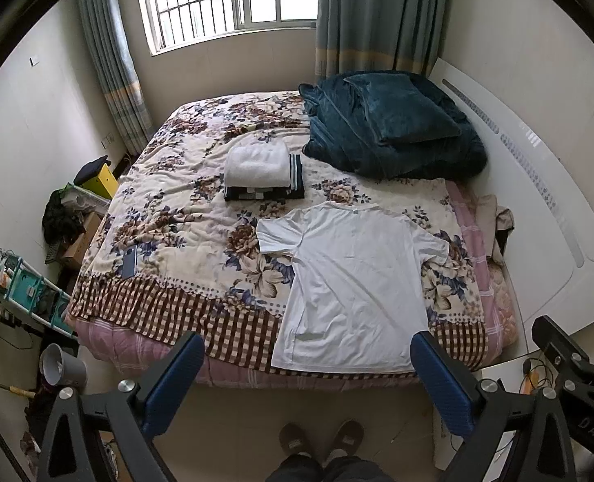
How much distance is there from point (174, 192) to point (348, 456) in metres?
1.286

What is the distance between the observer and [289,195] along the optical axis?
95.2cm

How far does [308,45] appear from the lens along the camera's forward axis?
4.698 feet

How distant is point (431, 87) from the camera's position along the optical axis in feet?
3.633

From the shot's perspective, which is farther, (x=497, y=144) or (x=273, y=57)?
(x=273, y=57)

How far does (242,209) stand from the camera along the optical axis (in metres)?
0.938

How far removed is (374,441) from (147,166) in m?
1.786

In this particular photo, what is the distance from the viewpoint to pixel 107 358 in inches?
26.12

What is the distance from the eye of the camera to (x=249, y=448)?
795mm

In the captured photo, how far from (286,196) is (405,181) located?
0.533 meters

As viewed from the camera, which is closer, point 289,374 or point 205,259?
point 289,374

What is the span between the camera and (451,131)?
872 mm

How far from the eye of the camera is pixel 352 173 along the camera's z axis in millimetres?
1048

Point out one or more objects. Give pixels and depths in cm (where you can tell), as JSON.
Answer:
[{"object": "white T-shirt", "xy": [353, 284], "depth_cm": 73.6}, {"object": "shelf", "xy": [22, 292]}, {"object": "phone", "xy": [129, 261], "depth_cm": 81.3}, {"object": "floral bedspread", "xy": [181, 227], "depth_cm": 90.4}]

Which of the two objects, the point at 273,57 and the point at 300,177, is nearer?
the point at 300,177

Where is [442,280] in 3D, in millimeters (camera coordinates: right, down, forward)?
(497, 129, 748)

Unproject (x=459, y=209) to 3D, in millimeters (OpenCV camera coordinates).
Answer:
(711, -152, 935)

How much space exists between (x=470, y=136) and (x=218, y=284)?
124.3cm
